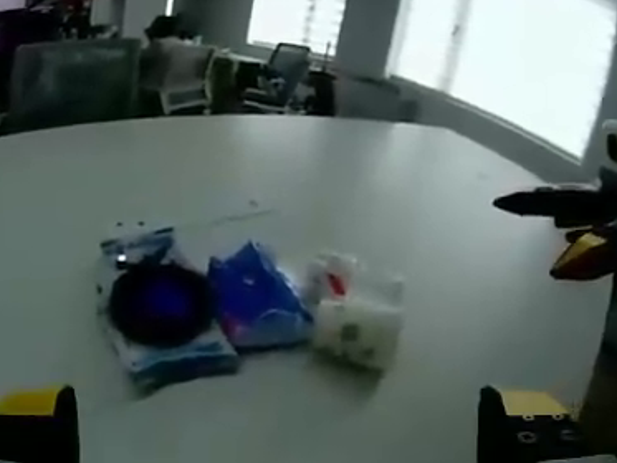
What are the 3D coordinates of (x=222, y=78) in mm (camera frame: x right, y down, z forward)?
(-673, -1207, 2534)

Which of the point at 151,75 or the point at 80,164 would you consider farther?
the point at 151,75

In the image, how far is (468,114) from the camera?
7.019 feet

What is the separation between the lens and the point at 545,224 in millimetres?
745

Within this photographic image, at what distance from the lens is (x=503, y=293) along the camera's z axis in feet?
1.587

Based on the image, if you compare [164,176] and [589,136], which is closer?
[164,176]

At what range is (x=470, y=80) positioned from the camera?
6.975 feet

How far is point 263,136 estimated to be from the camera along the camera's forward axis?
880mm

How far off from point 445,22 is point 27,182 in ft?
8.927

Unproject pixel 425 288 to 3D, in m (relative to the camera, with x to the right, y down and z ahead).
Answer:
(0.163, 0.079, 0.466)

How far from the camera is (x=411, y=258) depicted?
522 millimetres

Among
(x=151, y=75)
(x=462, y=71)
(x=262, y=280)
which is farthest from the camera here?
(x=151, y=75)

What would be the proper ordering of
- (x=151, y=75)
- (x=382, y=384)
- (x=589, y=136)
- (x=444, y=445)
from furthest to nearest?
(x=151, y=75) → (x=589, y=136) → (x=382, y=384) → (x=444, y=445)

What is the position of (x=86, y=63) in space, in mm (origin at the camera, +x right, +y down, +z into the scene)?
(-719, -548, 884)

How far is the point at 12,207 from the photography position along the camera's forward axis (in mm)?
456

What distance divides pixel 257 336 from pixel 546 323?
1.410 feet

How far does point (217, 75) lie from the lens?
2484 millimetres

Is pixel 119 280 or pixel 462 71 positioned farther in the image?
pixel 462 71

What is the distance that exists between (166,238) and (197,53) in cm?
232.7

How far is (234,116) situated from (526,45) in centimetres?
194.6

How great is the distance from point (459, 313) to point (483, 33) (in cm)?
233.2

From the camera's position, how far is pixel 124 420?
0.245m

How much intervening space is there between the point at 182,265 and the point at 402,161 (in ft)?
2.182
